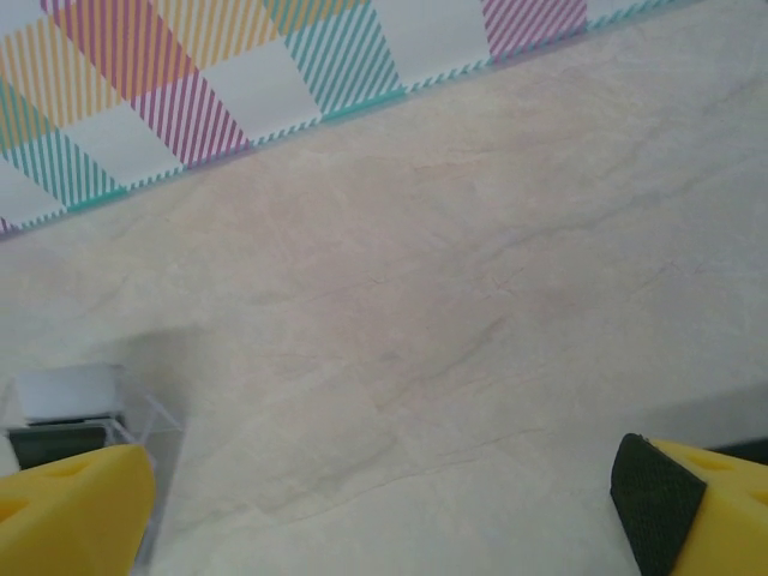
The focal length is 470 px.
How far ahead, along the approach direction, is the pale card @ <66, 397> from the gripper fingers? 17.0 centimetres.
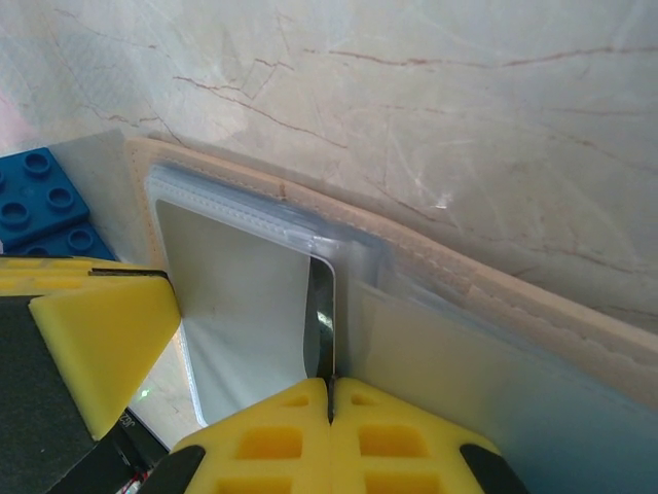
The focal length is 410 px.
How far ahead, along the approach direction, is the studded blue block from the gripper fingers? 7.6 centimetres.
